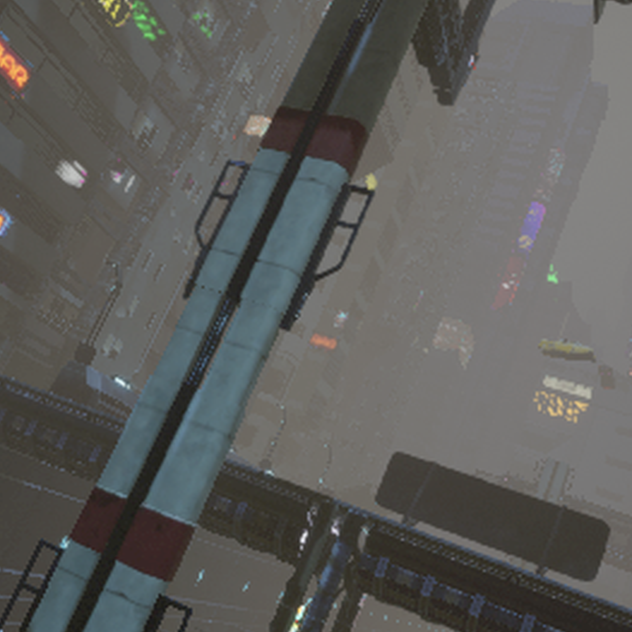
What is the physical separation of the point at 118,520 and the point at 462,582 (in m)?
9.29

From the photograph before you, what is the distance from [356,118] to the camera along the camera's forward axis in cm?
1676

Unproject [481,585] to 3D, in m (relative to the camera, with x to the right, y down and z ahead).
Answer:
(4.25, 6.89, 18.70)

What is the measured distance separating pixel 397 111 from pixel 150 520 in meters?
59.5

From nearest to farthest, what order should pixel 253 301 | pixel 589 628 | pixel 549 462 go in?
1. pixel 253 301
2. pixel 589 628
3. pixel 549 462

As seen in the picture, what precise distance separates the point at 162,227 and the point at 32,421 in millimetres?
28061

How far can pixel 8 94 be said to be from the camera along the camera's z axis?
120ft

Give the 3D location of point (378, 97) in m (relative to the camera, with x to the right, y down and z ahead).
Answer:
(1.44, -4.65, 17.13)

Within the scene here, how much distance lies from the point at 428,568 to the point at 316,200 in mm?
9969

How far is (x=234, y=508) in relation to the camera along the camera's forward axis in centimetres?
2195

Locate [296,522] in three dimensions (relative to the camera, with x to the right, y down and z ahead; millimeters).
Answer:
(-484, 6000, 21669)

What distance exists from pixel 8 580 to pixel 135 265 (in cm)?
2533

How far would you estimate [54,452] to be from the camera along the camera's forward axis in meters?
25.0

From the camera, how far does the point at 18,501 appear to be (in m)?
28.3

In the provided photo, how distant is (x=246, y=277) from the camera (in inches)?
630

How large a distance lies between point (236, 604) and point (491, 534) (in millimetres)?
26419

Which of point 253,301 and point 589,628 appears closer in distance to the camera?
point 253,301

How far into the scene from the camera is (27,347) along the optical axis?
4172cm

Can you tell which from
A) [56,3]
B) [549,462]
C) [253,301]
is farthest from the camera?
[549,462]

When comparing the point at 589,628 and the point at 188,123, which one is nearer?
the point at 589,628

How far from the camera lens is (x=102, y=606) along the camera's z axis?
45.9 ft

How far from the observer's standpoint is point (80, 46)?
39.0m

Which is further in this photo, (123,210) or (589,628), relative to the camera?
(123,210)
